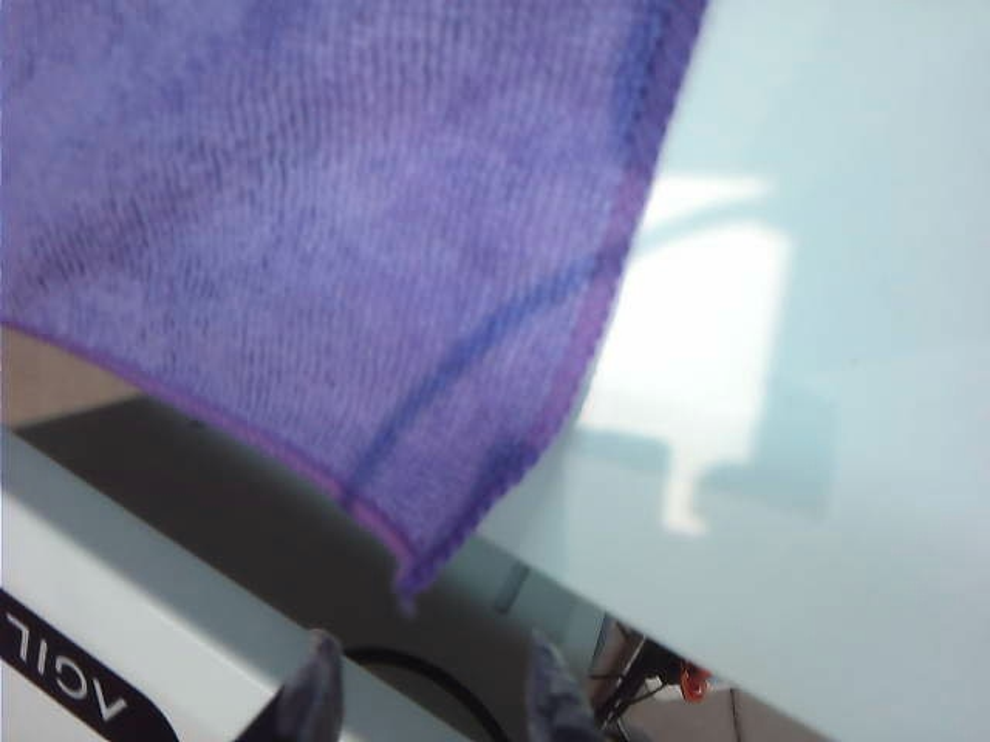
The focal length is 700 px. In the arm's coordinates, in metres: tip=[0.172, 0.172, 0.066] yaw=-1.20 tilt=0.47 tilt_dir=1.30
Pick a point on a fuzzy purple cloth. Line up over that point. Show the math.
Fuzzy purple cloth: at (337, 224)
Spot straight below the gripper: (538, 517)
Error right in the picture ≈ -0.038 m
Error up in the picture ≈ 0.052 m
Picture right, in the arm's axes = (cos(yaw), sin(yaw)) = (cos(-1.20), sin(-1.20)) = (0.362, -0.932)
Picture up, in the arm's axes = (-sin(yaw), cos(yaw)) = (0.932, 0.362)
Move = error right × picture right + error up × picture up = -0.038 × (0.362, -0.932) + 0.052 × (0.932, 0.362) = (0.035, 0.054) m
Target = tip + move = (0.172, 0.172) + (0.035, 0.054) = (0.207, 0.226) m
Length of the move = √(0.035² + 0.054²) = 0.064 m
Lined up already (within 0.02 m)? 0.064 ≥ 0.02, so no
